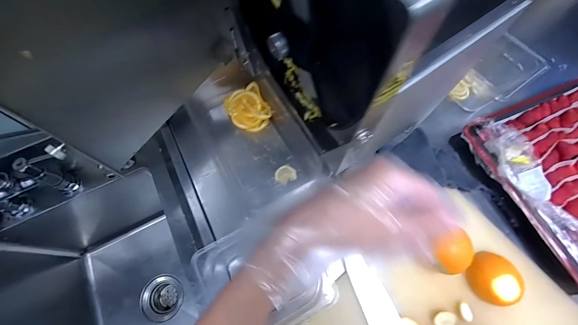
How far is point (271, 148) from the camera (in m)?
0.469
